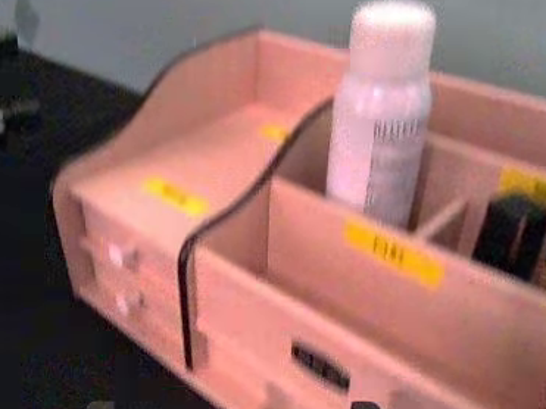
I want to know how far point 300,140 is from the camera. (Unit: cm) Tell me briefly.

Looks like 32 cm.

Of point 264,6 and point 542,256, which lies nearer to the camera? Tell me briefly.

Going with point 542,256.

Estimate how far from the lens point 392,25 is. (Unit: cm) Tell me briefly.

Maybe 25 cm.

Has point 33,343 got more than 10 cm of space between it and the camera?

Yes.

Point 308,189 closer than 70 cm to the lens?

Yes.

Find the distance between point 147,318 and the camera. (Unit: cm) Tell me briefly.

Roughly 35 cm from the viewpoint.

